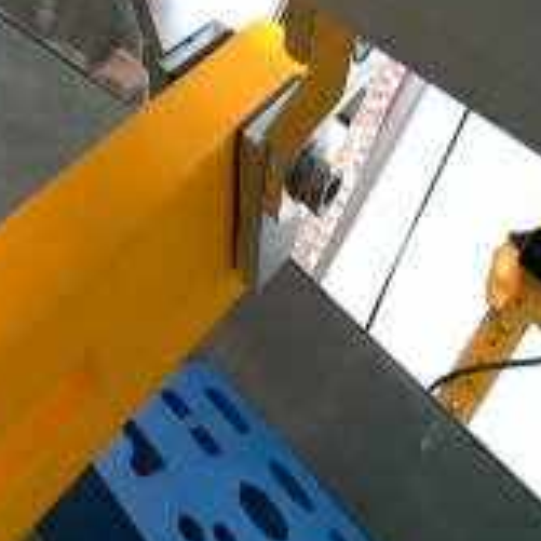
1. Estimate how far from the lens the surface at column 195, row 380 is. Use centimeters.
43.1 centimeters
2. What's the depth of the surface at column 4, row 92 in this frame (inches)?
17.7 inches
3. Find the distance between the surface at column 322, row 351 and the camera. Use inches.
22.0 inches
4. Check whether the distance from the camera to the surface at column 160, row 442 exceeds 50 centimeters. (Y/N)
N
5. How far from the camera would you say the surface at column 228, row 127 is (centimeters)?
11.9 centimeters
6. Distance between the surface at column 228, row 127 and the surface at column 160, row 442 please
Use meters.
0.237 meters
